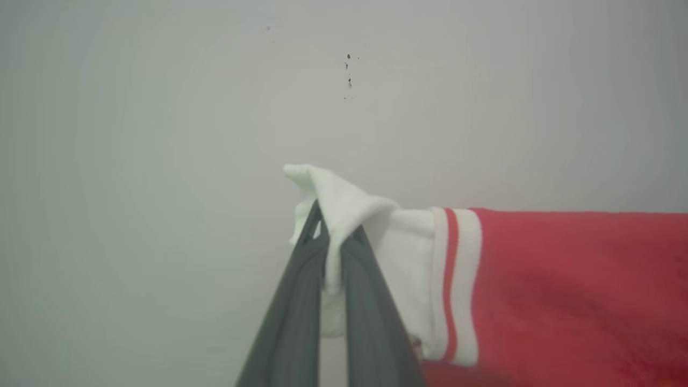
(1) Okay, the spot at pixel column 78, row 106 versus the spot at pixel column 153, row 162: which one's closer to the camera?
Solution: the spot at pixel column 78, row 106
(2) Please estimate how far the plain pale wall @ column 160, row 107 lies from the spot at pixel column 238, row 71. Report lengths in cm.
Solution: 8.6 cm
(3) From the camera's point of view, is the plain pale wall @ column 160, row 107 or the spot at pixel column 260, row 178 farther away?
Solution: the spot at pixel column 260, row 178
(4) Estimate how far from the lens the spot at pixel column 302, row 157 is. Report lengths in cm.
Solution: 30.5 cm
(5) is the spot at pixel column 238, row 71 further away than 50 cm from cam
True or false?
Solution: false
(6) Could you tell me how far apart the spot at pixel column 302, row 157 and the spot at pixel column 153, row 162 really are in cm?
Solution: 17.4 cm
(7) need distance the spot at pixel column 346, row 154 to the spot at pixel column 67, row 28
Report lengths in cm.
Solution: 29.1 cm
